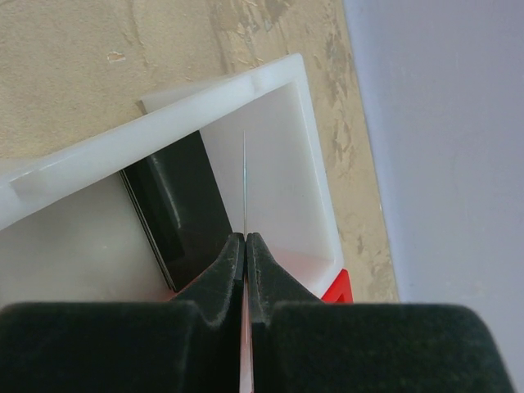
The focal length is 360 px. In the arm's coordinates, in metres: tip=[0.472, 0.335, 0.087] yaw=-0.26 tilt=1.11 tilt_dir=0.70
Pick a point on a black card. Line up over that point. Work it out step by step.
Black card: at (178, 205)
Going straight down, the gripper lands at: (154, 225)
Offset right in the image ≈ 0.015 m
Offset up in the image ≈ 0.009 m
Image right, in the arm's axes = (cos(yaw), sin(yaw)) = (cos(-0.26), sin(-0.26)) = (0.966, -0.257)
Image up, in the arm's axes = (-sin(yaw), cos(yaw)) = (0.257, 0.966)
Move = offset right × image right + offset up × image up = 0.015 × (0.966, -0.257) + 0.009 × (0.257, 0.966) = (0.017, 0.005) m
New position = tip + move = (0.472, 0.335) + (0.017, 0.005) = (0.489, 0.340) m
Length of the move = √(0.017² + 0.005²) = 0.018 m
Lined up before the move (within 0.02 m)? 0.018 < 0.02, so yes
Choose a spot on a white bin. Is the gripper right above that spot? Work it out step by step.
White bin: at (133, 142)
Going straight down, the gripper lands at: (154, 225)
Offset right in the image ≈ -0.055 m
Offset up in the image ≈ 0.035 m
Image right, in the arm's axes = (cos(yaw), sin(yaw)) = (cos(-0.26), sin(-0.26)) = (0.966, -0.257)
Image up, in the arm's axes = (-sin(yaw), cos(yaw)) = (0.257, 0.966)
Move = offset right × image right + offset up × image up = -0.055 × (0.966, -0.257) + 0.035 × (0.257, 0.966) = (-0.044, 0.048) m
New position = tip + move = (0.472, 0.335) + (-0.044, 0.048) = (0.428, 0.383) m
Length of the move = √((-0.044)² + 0.048²) = 0.065 m
Lined up (within 0.02 m)? 0.065 ≥ 0.02, so no
